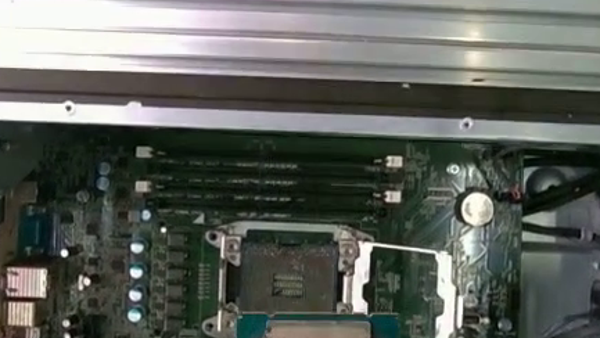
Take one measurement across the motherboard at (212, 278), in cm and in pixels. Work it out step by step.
Physical size ≈ 28.5 cm
Opposite edges: (44, 276), (518, 283)
Size in the image = √((518 − 44)² + (283 − 276)²) = 474 px
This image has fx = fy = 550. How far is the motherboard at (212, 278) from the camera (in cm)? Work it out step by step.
Depth = focal length × physical size / size in the image = 550 × 28.5 / 474 = 33.1 cm
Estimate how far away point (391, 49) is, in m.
0.363
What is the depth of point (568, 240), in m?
0.356
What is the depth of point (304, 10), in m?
0.363
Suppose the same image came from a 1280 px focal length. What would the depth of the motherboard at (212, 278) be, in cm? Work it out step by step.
Depth = focal length × physical size / size in the image = 1280 × 28.5 / 474 = 77.0 cm
